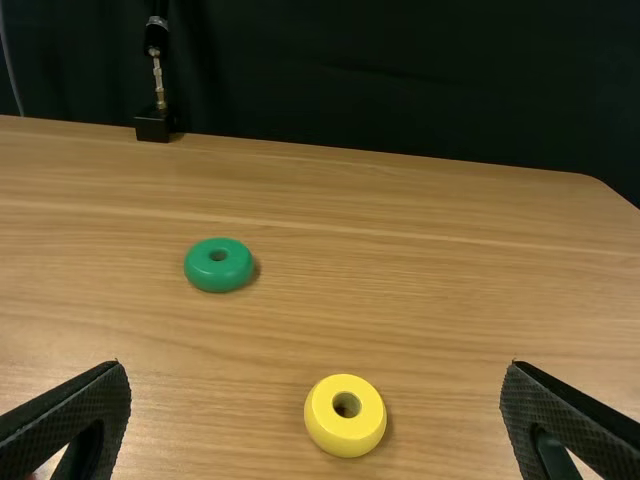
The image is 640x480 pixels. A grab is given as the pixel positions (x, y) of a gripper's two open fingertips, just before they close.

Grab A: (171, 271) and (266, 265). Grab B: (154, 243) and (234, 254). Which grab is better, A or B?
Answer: A

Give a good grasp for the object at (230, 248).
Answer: [[172, 274], [265, 267]]

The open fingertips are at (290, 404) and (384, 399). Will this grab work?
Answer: Yes

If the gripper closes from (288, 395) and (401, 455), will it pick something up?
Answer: Yes

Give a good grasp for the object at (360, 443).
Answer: [[288, 404], [399, 442]]

